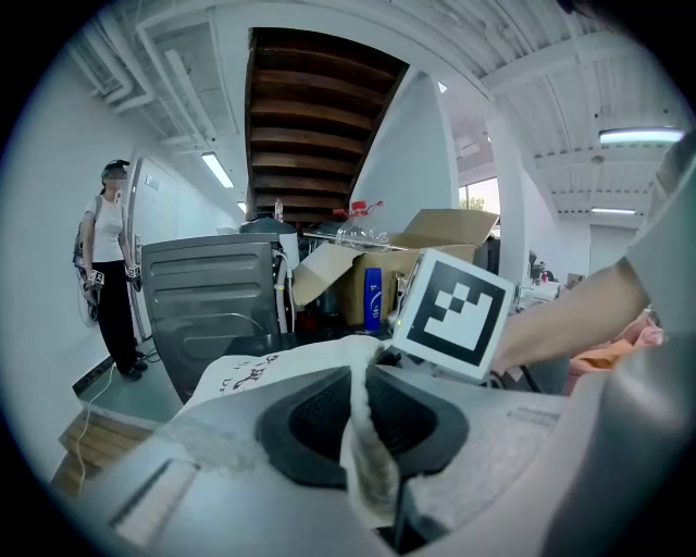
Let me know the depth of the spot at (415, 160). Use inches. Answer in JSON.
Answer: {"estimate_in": 42.5}
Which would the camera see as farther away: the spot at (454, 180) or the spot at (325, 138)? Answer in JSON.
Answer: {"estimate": "spot at (325, 138)"}
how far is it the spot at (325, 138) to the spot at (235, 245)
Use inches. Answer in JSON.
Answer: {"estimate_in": 62.8}
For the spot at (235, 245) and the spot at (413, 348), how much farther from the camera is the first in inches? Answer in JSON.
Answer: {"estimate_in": 14.4}
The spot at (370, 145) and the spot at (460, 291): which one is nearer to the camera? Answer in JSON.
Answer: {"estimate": "spot at (460, 291)"}
